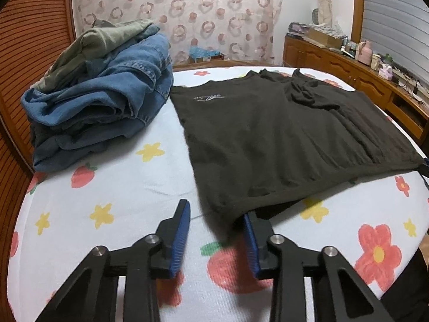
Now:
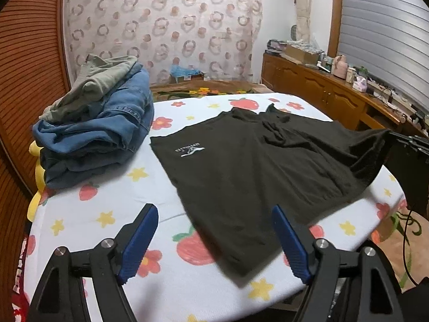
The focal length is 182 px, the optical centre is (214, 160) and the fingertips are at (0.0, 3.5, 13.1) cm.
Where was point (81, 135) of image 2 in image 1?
[75, 100]
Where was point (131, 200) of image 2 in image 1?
[140, 188]
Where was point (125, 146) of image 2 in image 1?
[133, 113]
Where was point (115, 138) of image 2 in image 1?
[119, 101]
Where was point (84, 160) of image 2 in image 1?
[81, 135]
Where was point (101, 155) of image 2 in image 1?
[102, 127]
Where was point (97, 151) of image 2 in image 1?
[97, 122]
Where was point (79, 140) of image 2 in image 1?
[71, 106]
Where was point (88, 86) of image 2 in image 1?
[87, 37]
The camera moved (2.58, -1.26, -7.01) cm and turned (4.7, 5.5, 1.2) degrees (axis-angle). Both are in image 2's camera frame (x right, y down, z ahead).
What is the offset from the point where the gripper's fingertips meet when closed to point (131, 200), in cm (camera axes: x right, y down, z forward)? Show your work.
Same point in image 1: (140, 188)
Lens distortion: too large to triangulate
Depth ≈ 20.6 cm
Right of the camera ≈ -10.3 cm
Down from the camera ≈ 4.9 cm
Offset = (right, down, depth) - fingertips = (-10.3, 4.9, 20.6) - (0.0, 3.5, 13.1) = (-10.3, 1.4, 7.5) cm
Between the fingers? no
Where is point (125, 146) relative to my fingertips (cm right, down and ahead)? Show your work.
Same point in image 1: (133, 113)
Lens distortion: too large to triangulate
Depth ≈ 23.3 cm
Right of the camera ≈ -12.5 cm
Down from the camera ≈ -2.0 cm
Offset = (right, down, depth) - fingertips = (-12.5, -2.0, 23.3) - (0.0, 3.5, 13.1) = (-12.5, -5.5, 10.2) cm
Between the fingers? no
